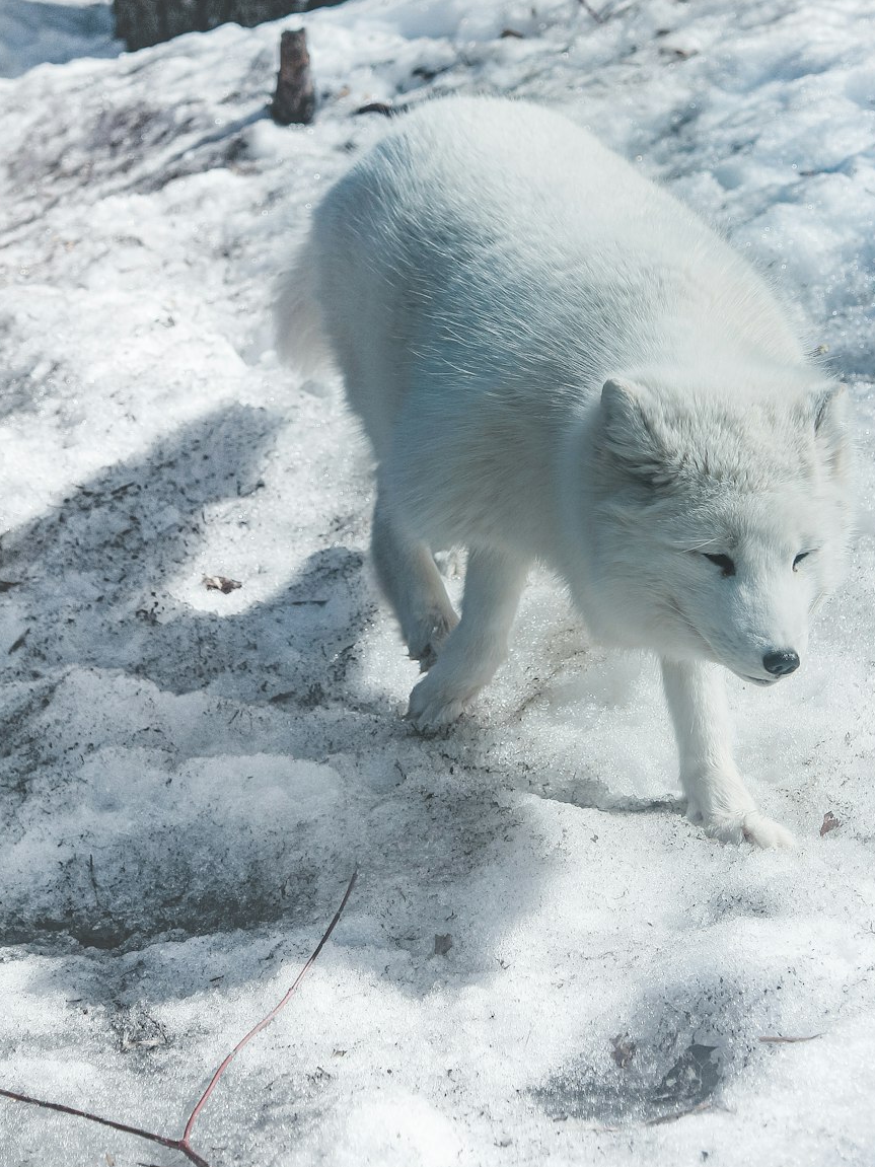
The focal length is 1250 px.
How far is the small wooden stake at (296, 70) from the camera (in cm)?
462.1
